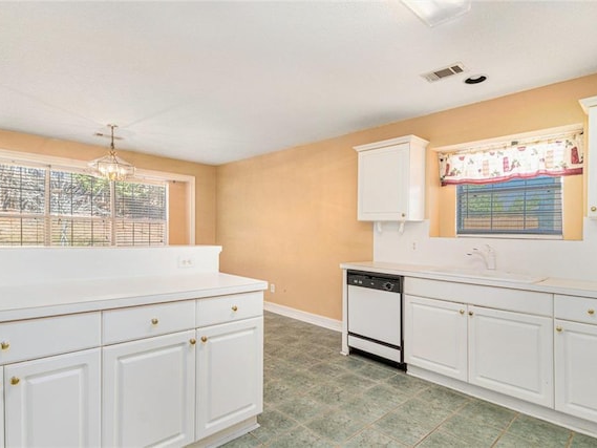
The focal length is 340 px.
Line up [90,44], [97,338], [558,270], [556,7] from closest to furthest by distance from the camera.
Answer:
1. [97,338]
2. [556,7]
3. [90,44]
4. [558,270]

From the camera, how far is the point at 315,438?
2.08 m

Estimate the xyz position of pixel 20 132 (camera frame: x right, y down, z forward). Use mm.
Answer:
(-3460, -1136, 4251)

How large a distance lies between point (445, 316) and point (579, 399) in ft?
2.96

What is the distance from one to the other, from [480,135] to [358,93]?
119 centimetres

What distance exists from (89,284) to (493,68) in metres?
3.04

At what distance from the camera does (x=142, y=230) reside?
558cm

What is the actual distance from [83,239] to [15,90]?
2.53 m

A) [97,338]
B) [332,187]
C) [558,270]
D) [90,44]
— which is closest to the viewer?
[97,338]

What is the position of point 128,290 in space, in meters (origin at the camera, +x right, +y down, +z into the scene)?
(-0.88, 0.34, 1.78)

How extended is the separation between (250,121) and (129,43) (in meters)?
1.68

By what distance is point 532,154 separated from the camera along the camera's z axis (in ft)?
9.74

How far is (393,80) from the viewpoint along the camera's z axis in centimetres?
273

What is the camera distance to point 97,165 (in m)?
3.60

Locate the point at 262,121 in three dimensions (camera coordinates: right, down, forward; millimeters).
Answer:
(-394, -1134, 3788)

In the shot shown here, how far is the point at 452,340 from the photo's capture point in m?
2.71

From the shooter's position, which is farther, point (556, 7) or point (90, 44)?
point (90, 44)

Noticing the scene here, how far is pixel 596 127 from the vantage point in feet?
7.63

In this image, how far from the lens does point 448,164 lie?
3514mm

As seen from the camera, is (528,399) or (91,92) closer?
(528,399)

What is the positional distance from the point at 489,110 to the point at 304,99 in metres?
1.66

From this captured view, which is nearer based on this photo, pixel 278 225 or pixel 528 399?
pixel 528 399

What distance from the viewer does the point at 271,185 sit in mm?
5274
